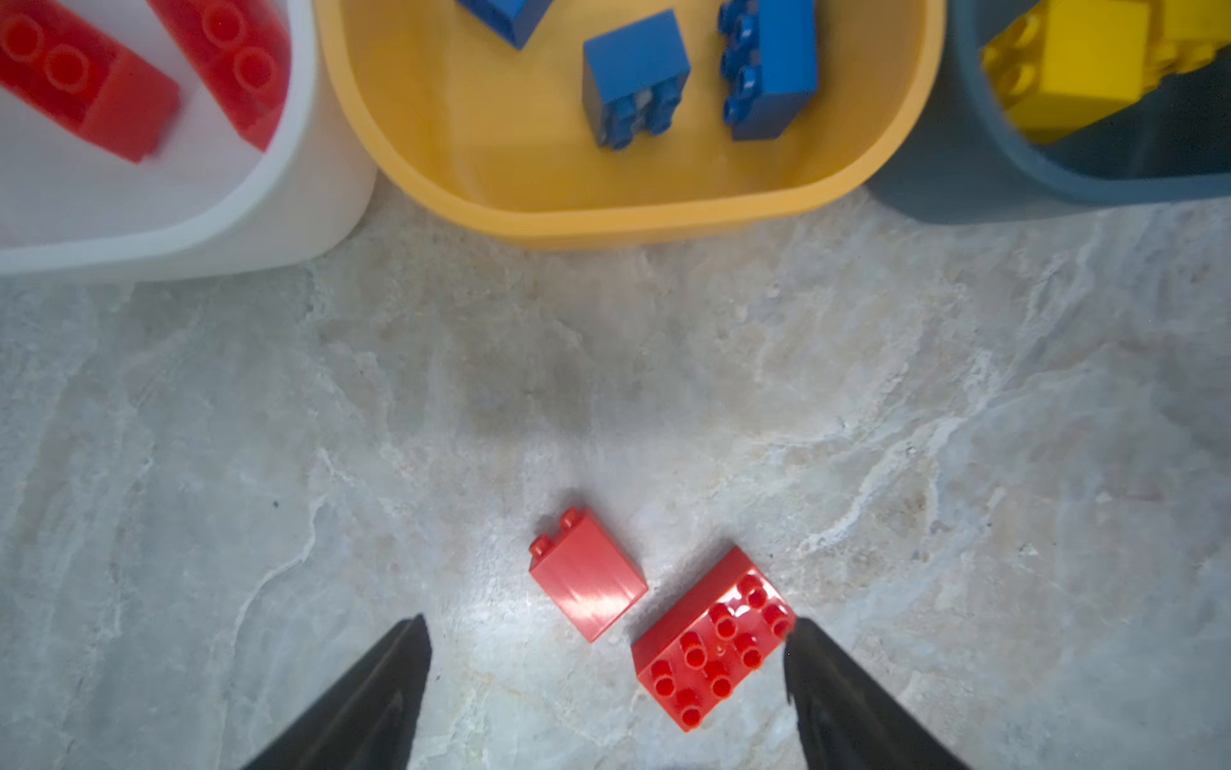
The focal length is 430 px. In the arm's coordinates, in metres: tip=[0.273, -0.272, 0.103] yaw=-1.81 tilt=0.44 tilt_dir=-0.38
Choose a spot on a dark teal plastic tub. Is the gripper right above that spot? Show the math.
Dark teal plastic tub: pixel (968, 172)
Where the gripper would land: (588, 528)
Error right in the image ~ 0.118 m
Error up in the image ~ 0.115 m
Image right, in the arm's axes = (cos(yaw), sin(yaw)) = (cos(-1.81), sin(-1.81)) = (-0.237, -0.972)
Image up, in the arm's axes = (-sin(yaw), cos(yaw)) = (0.972, -0.237)
Move = error right * image right + error up * image up = 0.118 * (-0.237, -0.972) + 0.115 * (0.972, -0.237) = (0.084, -0.142) m
Target = tip + move = (0.273, -0.272) + (0.084, -0.142) = (0.357, -0.414) m
Length of the move = sqrt(0.084**2 + (-0.142)**2) = 0.165 m
Lined up (within 0.02 m)? 0.165 >= 0.02, so no
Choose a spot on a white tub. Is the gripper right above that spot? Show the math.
White tub: pixel (215, 210)
Where the gripper would land: (588, 528)
Error right in the image ~ -0.095 m
Error up in the image ~ 0.094 m
Image right, in the arm's axes = (cos(yaw), sin(yaw)) = (cos(-1.81), sin(-1.81)) = (-0.237, -0.972)
Image up, in the arm's axes = (-sin(yaw), cos(yaw)) = (0.972, -0.237)
Move = error right * image right + error up * image up = -0.095 * (-0.237, -0.972) + 0.094 * (0.972, -0.237) = (0.114, 0.070) m
Target = tip + move = (0.273, -0.272) + (0.114, 0.070) = (0.387, -0.202) m
Length of the move = sqrt(0.114**2 + 0.070**2) = 0.134 m
Lined up (within 0.02 m)? 0.134 >= 0.02, so no
